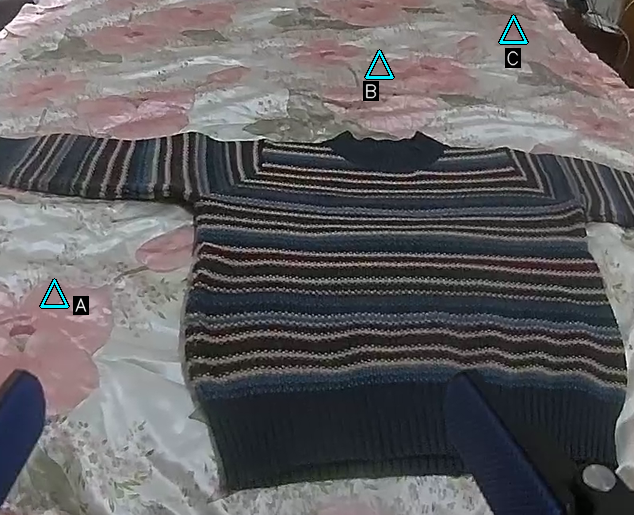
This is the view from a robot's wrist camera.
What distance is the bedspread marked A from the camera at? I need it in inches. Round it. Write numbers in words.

Nineteen inches.

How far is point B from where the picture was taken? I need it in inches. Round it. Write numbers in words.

Forty inches.

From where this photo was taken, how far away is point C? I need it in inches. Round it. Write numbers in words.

Forty-eight inches.

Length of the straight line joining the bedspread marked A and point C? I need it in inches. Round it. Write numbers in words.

Fifty-three inches.

